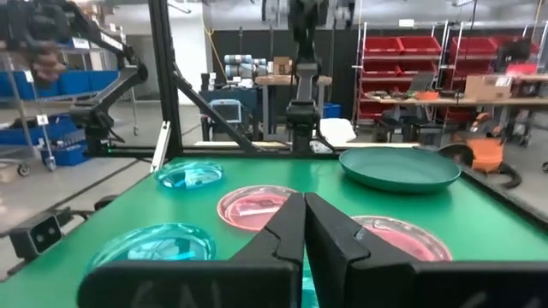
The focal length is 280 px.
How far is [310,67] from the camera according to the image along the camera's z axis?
0.700 m

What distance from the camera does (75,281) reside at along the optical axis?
0.324 m

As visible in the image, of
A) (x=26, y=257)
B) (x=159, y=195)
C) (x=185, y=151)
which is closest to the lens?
(x=26, y=257)

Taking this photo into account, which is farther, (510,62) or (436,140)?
(510,62)

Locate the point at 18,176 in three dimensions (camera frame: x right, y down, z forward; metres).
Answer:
(-2.789, 0.224, 2.972)

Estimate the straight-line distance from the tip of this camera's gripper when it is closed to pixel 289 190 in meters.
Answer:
0.435

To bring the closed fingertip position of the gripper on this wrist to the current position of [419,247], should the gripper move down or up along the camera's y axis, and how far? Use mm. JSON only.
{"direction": "down", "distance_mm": 107}

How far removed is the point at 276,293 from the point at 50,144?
4159 millimetres

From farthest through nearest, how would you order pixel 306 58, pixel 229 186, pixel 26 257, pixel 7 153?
pixel 7 153 > pixel 306 58 > pixel 229 186 > pixel 26 257

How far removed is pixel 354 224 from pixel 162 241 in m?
0.380

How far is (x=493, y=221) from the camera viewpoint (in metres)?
0.447

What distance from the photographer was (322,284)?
0.080m

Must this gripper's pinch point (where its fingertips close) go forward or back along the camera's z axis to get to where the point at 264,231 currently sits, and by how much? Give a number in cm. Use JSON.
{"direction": "back", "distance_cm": 3.7}

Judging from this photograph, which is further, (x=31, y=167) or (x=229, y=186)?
(x=31, y=167)

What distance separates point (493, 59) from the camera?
3717mm

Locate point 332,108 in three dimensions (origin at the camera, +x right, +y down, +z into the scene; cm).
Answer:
(80.6, -67.2, 389.5)

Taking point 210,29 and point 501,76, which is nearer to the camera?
point 501,76

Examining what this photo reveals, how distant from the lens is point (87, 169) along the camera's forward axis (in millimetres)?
3178

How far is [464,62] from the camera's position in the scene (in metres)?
3.847

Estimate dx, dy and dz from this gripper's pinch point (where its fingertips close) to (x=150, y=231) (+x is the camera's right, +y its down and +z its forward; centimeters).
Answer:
(-19.5, 9.3, 29.6)

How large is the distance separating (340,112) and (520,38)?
2511 millimetres

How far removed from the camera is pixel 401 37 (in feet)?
12.868

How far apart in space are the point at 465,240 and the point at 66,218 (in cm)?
60.3

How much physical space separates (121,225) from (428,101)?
9.485 ft

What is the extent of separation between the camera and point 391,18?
395.3 cm

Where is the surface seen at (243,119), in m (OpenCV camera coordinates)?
(-0.325, -0.375, 2.837)

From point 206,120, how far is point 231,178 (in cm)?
238.0
